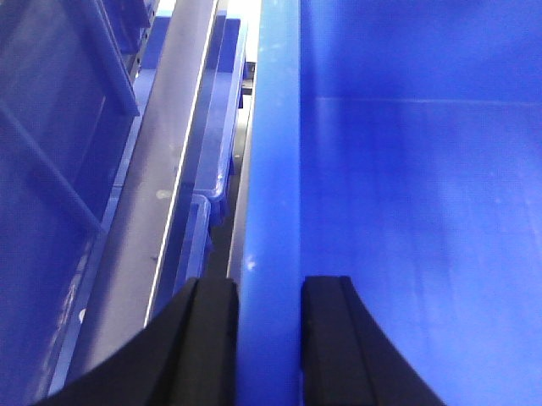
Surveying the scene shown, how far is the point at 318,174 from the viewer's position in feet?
1.033

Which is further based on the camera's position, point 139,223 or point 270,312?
point 139,223

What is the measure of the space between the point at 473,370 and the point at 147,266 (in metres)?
0.197

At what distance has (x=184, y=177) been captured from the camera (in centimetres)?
29.2

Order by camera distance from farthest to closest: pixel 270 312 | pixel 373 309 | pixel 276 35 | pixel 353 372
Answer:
pixel 373 309, pixel 276 35, pixel 270 312, pixel 353 372

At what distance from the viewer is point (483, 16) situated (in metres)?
0.264

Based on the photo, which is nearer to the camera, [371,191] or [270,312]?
[270,312]

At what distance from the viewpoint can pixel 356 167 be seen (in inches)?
11.97

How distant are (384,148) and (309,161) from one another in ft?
0.185

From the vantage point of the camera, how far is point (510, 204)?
299mm

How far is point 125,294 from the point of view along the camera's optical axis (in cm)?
24.2

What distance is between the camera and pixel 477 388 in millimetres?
233

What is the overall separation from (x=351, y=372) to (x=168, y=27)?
35.1 centimetres

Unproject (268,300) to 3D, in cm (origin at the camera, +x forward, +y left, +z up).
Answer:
(10.1, -0.2, -2.8)

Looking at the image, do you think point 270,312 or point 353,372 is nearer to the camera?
point 353,372

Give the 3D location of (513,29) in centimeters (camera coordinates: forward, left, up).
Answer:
(27.0, -16.3, 10.2)

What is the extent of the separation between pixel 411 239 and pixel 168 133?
18.4 cm

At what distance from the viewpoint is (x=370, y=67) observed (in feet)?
0.987

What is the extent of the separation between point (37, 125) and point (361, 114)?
22.6 cm

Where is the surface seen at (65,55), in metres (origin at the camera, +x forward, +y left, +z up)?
(0.224, 0.105, 0.071)

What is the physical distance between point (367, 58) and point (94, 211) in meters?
0.212

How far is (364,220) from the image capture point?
28.2cm

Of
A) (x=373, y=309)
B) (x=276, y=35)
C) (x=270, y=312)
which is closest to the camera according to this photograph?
(x=270, y=312)
